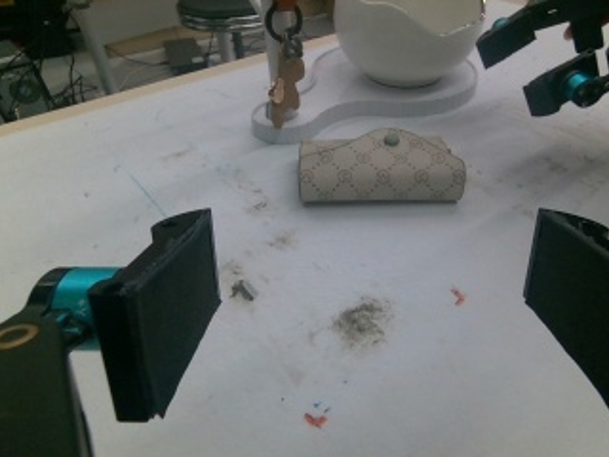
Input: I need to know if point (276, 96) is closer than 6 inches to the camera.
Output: No.
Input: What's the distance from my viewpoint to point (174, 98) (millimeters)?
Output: Maybe 418 millimeters.
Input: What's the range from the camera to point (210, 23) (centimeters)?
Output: It's 112.1 centimeters away.
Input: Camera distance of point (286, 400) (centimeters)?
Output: The depth is 17.9 centimeters.
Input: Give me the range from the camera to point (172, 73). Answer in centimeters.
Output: Point (172, 73) sits about 206.6 centimeters away.
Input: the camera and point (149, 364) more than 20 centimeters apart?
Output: No.
